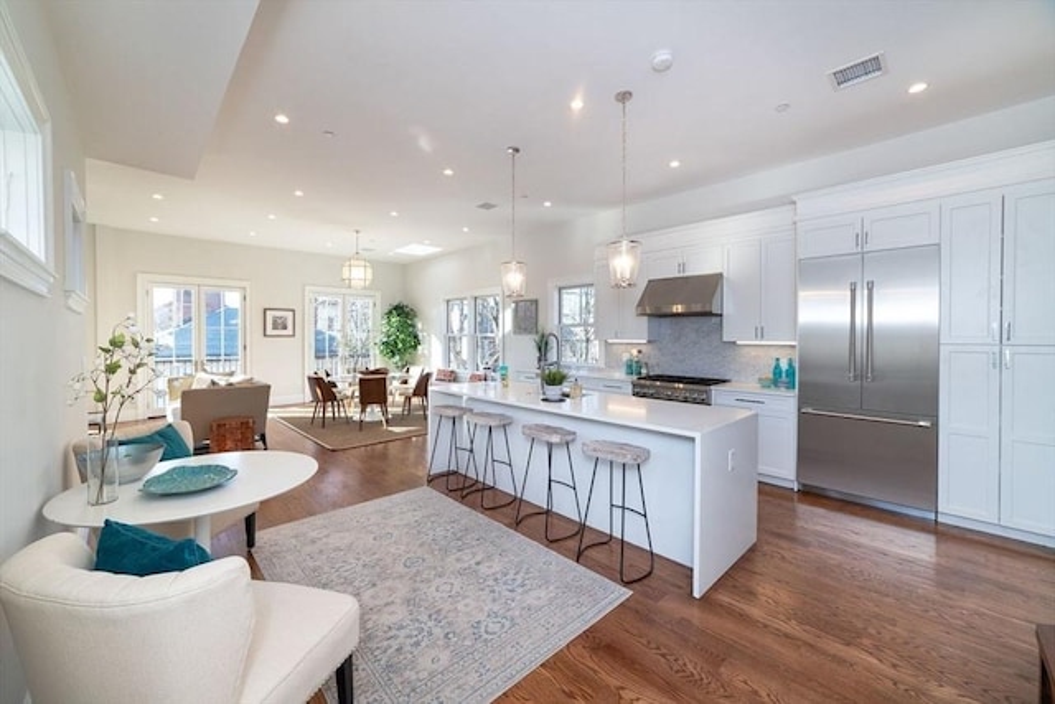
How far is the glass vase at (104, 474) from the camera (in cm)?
172.8
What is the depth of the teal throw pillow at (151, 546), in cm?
121.1
